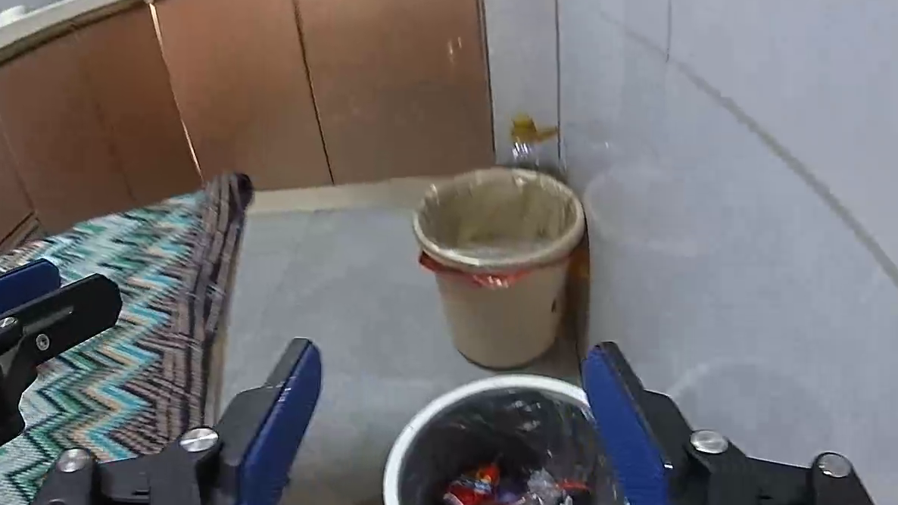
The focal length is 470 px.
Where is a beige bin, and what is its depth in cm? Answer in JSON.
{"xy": [499, 274], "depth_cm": 64.0}
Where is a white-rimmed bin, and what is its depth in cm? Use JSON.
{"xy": [394, 475], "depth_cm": 40.3}
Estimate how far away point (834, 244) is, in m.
0.14
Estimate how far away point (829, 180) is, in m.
0.14
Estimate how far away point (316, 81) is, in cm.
111.4
